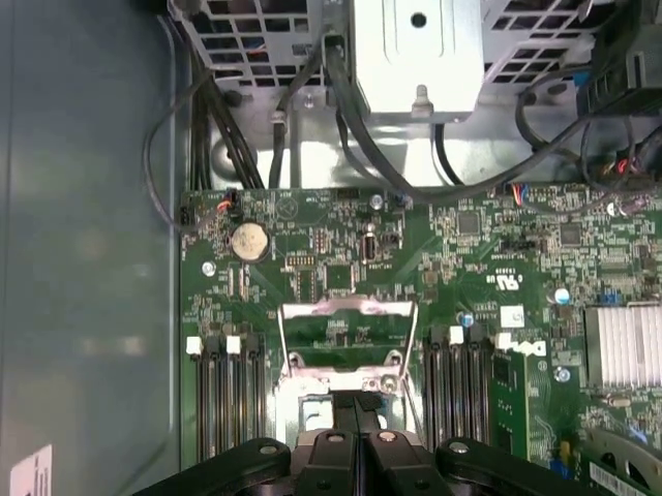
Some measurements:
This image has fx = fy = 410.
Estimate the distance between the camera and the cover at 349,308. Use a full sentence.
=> The cover at 349,308 lies at roughly 22.1 cm from the camera.
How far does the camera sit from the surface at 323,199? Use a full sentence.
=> The surface at 323,199 sits 23.2 cm from the camera.
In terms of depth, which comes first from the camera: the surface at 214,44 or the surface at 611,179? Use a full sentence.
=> Comparing the surface at 214,44 and the surface at 611,179, the smaller distance from the camera belongs to the surface at 214,44.
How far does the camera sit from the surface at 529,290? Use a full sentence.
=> The camera's distance to the surface at 529,290 comes out to 22.9 cm.
